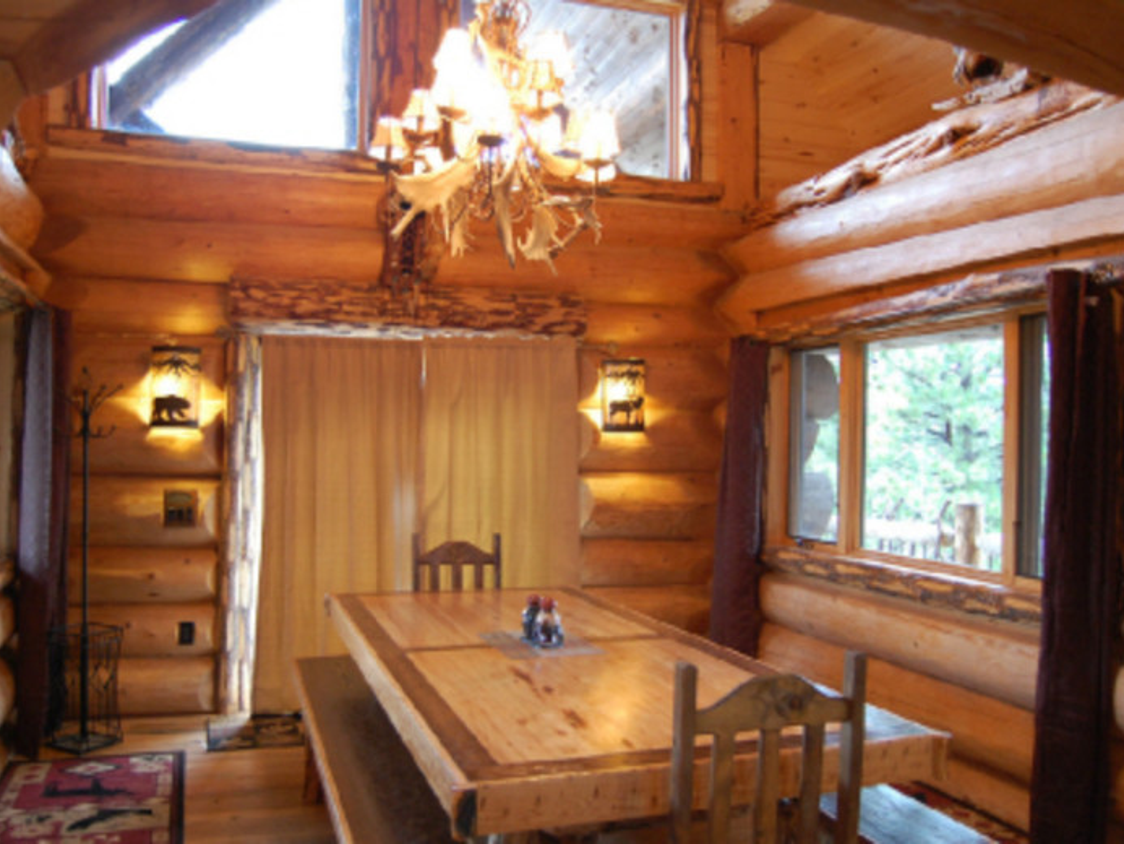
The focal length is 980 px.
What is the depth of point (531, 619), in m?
3.63
